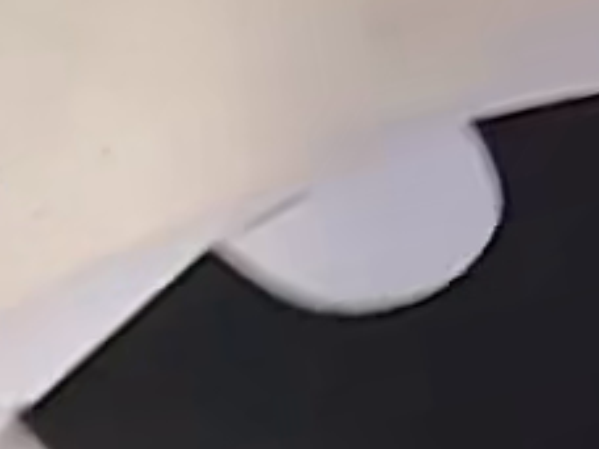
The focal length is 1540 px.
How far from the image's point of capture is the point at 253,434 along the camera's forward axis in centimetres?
68.5

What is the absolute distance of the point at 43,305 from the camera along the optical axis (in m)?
0.70

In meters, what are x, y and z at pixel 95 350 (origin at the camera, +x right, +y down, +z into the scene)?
(-0.091, 0.056, 0.693)

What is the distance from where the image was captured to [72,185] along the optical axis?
759mm

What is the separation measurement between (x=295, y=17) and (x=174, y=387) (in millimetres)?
245

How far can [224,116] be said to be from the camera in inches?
31.18

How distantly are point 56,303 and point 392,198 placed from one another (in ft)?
0.58

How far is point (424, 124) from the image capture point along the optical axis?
2.637ft

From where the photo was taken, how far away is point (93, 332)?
2.290 ft

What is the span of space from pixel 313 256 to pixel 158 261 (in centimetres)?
7.5

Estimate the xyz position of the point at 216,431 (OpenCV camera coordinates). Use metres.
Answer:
(-0.036, 0.090, 0.681)

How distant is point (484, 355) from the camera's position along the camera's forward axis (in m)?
0.72

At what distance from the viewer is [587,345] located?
0.73 meters

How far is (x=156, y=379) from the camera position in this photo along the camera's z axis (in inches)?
27.21

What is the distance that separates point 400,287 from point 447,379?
52 mm

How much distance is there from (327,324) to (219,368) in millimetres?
58

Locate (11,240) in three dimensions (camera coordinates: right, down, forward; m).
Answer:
(-0.137, 0.007, 0.735)

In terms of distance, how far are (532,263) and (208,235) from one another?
0.515 ft
